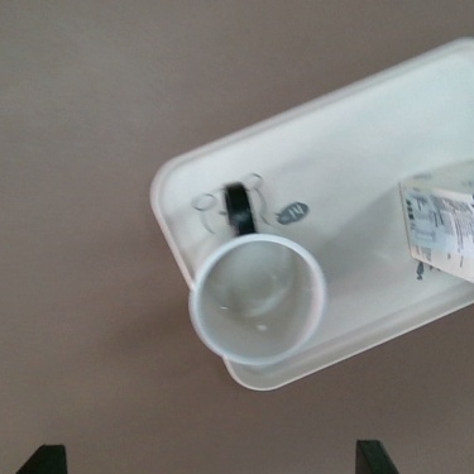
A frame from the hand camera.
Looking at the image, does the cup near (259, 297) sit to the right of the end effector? Yep.
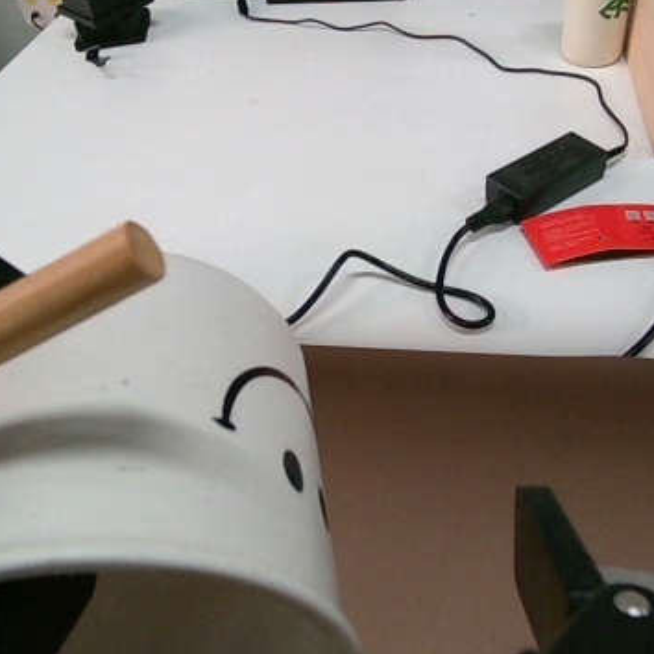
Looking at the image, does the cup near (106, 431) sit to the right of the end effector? Nope.
